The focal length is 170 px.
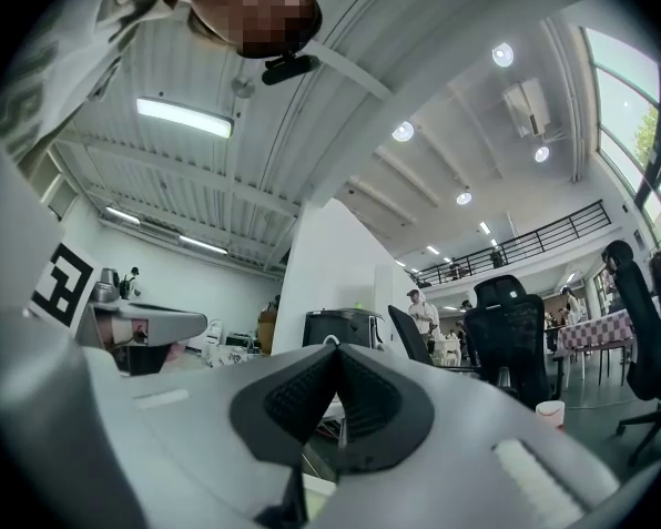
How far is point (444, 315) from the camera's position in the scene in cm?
644.0

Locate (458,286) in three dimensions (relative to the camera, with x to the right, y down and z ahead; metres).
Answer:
(4.300, 0.766, 4.741)

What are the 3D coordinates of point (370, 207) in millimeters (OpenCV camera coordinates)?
(1696, -2392, 6706)

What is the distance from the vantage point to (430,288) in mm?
5610

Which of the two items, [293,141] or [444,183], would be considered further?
[444,183]

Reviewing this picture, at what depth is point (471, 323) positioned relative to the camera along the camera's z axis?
814 millimetres

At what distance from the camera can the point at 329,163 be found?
1.591 metres

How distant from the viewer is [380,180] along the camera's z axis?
5.553 meters

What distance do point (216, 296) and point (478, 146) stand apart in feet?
28.889

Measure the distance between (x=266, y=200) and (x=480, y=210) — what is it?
753.7 centimetres

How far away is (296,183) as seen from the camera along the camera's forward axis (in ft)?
6.818

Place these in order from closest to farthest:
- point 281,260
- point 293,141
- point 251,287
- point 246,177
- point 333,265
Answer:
point 293,141 → point 246,177 → point 333,265 → point 281,260 → point 251,287

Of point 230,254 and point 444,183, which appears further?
point 444,183

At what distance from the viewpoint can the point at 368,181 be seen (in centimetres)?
564.4

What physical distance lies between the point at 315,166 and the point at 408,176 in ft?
15.825

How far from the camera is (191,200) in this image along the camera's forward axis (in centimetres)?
246.4

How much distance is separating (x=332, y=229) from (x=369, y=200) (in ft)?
13.284

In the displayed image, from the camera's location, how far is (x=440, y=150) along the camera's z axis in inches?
153.36

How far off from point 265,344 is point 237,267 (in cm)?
291.5

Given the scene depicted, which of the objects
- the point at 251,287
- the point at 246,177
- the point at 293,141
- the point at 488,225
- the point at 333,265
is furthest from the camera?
the point at 488,225

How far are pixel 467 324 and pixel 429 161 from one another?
5767mm

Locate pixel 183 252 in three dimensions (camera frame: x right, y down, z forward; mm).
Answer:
(-3997, -315, 3747)
